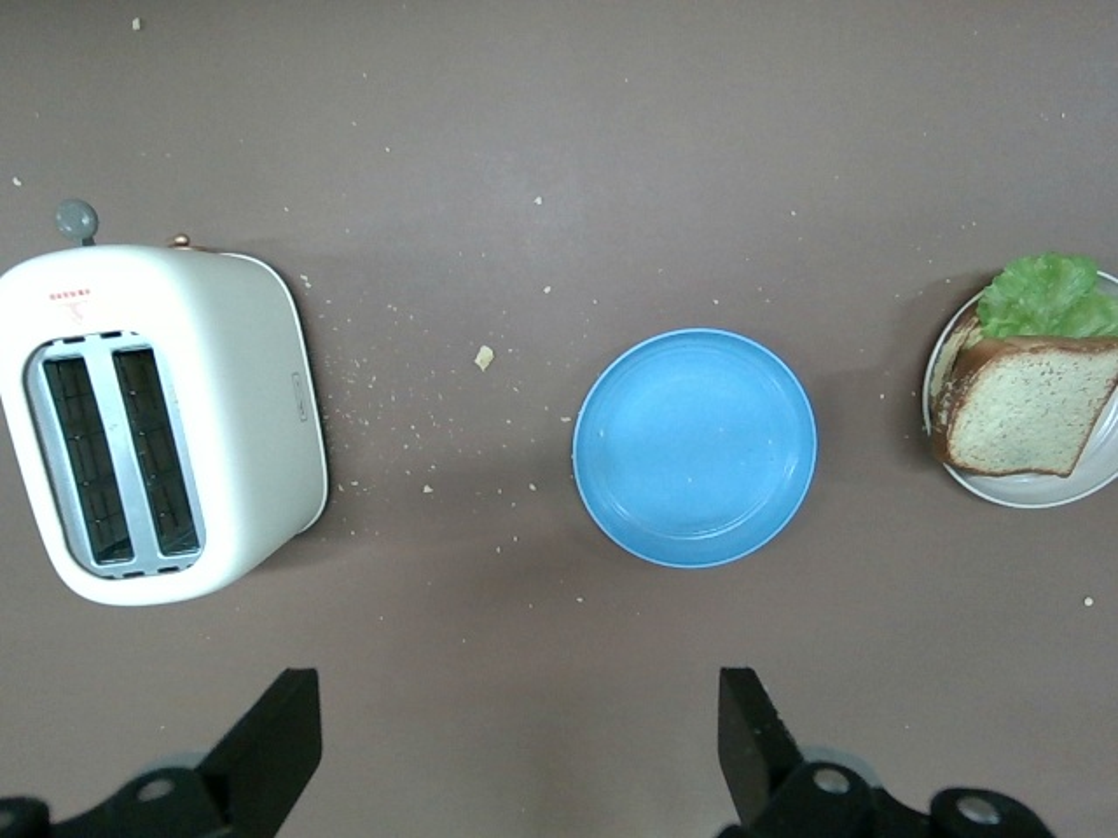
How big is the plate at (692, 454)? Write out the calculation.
True span: about 19.8 cm
Edge pixels: (573, 447), (816, 447)
Span in pixels = 816 - 573 = 243 px
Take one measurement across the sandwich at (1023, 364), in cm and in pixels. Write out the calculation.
True span: about 16.5 cm
Edge pixels: (1023, 259), (1023, 472)
Span in pixels = 472 - 259 = 213 px
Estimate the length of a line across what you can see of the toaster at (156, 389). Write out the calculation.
True span: about 21.2 cm
Edge pixels: (124, 246), (202, 593)
Span in pixels = sqrt((202 - 124)^2 + (593 - 246)^2) = 356 px
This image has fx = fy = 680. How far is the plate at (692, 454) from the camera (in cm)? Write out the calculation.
Distance = focal length * true span / span in pixels = 680 * 19.8 / 243 = 55.4 cm
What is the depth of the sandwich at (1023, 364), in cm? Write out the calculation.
Distance = focal length * true span / span in pixels = 680 * 16.5 / 213 = 52.7 cm
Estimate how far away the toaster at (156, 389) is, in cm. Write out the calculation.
Distance = focal length * true span / span in pixels = 680 * 21.2 / 356 = 40.5 cm
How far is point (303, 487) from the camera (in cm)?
50.8
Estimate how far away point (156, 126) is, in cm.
52.2
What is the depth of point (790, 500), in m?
0.56
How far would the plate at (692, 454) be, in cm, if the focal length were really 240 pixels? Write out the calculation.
Distance = focal length * true span / span in pixels = 240 * 19.8 / 243 = 19.6 cm
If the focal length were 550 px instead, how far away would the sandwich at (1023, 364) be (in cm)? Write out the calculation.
Distance = focal length * true span / span in pixels = 550 * 16.5 / 213 = 42.6 cm
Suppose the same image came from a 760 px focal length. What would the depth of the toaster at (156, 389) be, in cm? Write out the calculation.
Distance = focal length * true span / span in pixels = 760 * 21.2 / 356 = 45.3 cm
